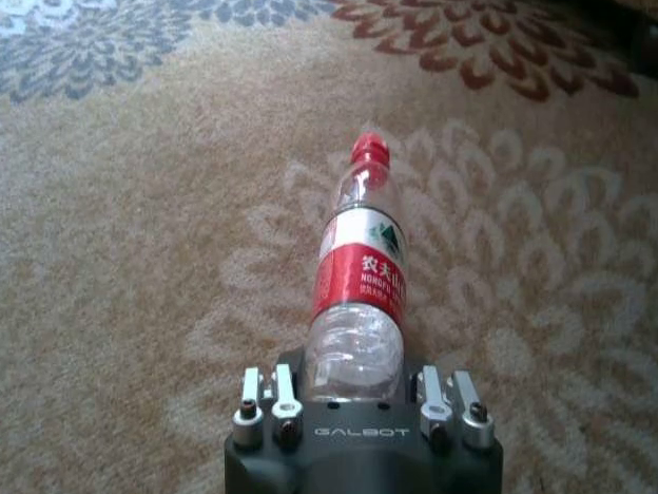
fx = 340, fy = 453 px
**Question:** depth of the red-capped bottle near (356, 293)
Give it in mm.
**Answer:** Its depth is about 182 mm.

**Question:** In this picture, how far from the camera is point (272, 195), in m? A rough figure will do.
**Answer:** I'd estimate 0.32 m.

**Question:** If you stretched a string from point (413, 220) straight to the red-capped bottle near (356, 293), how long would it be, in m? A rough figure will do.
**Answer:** Best guess: 0.14 m.

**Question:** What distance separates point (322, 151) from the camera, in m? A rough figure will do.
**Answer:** The depth is 0.35 m.

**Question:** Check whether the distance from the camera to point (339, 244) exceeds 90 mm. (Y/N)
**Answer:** Y

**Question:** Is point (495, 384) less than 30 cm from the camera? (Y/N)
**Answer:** Y

